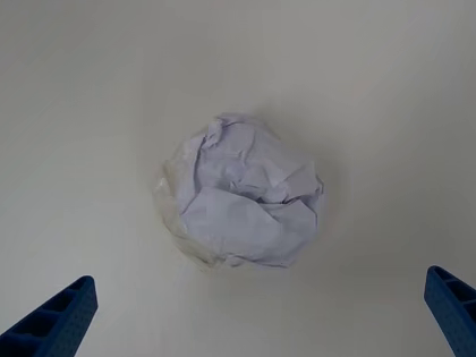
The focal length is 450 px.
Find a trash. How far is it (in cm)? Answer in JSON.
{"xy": [244, 189], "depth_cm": 16.6}
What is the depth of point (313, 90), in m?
0.247
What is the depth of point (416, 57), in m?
0.252
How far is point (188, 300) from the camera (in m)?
0.230
